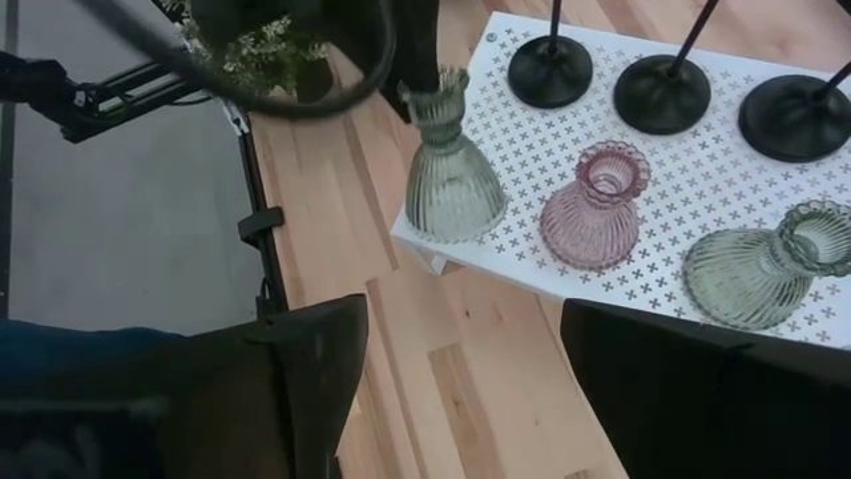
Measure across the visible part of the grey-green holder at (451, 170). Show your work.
True size ≈ 9.2 cm
Edge pixels: (420, 92), (465, 239)
Apparent size = √((465 - 420)² + (239 - 92)²) = 154 px
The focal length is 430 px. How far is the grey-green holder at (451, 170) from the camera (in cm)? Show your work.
Depth = focal length · true size / apparent size = 430 · 9.2 / 154 = 25.7 cm
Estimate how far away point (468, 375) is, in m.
0.454
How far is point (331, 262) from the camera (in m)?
0.524
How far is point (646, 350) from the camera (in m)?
0.079
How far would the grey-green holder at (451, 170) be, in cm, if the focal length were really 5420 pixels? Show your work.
Depth = focal length · true size / apparent size = 5420 · 9.2 / 154 = 323.8 cm
